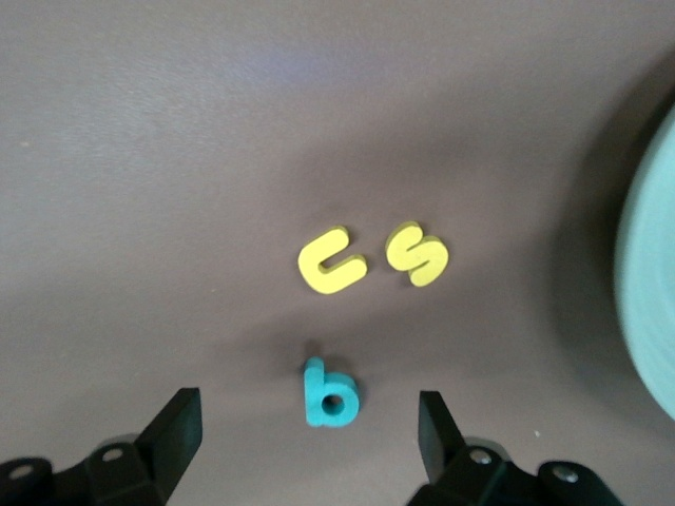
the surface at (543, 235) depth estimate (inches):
6.5
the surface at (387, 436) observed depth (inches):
7.8
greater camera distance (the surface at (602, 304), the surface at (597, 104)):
surface at (602, 304)
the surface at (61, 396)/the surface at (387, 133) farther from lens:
surface at (61, 396)
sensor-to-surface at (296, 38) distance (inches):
5.8
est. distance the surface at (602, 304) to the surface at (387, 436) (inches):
4.5
